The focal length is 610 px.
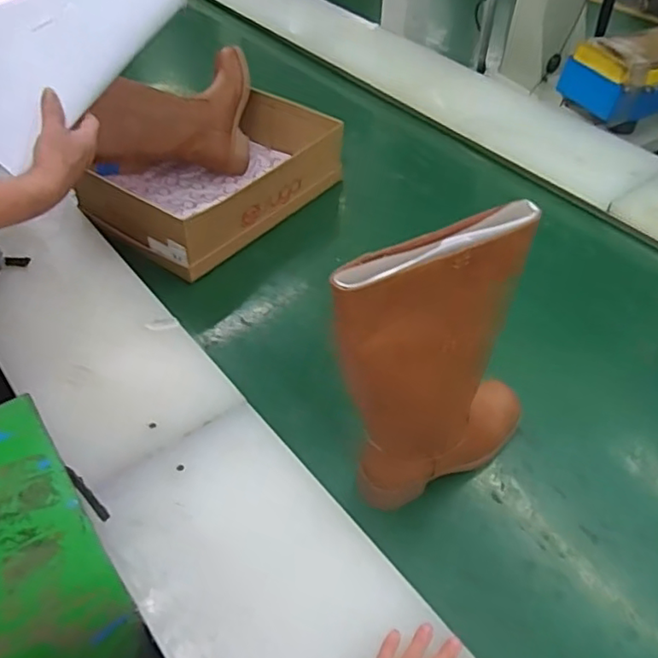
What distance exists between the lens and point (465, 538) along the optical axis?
769 mm

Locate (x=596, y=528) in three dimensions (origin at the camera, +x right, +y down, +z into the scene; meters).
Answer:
(0.344, 0.257, 0.779)

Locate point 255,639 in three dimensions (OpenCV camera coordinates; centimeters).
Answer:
(-7.5, 31.9, 61.5)

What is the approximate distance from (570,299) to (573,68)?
0.641 m

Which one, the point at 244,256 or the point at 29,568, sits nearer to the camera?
the point at 29,568

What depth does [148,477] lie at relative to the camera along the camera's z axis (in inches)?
28.76

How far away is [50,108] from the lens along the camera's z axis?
0.751 metres

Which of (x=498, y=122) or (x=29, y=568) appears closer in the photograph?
(x=29, y=568)

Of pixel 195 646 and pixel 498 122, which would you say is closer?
pixel 195 646

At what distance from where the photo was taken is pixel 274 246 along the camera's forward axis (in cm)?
117.9

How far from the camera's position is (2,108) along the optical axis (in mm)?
768

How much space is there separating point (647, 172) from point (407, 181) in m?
0.506

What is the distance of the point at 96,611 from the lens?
601 millimetres

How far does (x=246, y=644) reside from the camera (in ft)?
2.009

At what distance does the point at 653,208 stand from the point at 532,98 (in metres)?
0.575

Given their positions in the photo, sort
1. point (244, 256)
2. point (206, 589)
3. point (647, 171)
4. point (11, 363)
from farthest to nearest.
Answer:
1. point (647, 171)
2. point (244, 256)
3. point (11, 363)
4. point (206, 589)

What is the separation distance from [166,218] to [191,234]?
0.070m

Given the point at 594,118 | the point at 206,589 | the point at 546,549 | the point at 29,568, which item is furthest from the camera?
the point at 594,118

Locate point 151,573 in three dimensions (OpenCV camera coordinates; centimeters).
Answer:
(-19.2, 26.5, 65.1)

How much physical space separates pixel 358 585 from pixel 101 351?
1.656 feet

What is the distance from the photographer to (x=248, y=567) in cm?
66.3

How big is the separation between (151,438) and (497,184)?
935 mm

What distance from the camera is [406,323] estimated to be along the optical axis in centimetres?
55.0
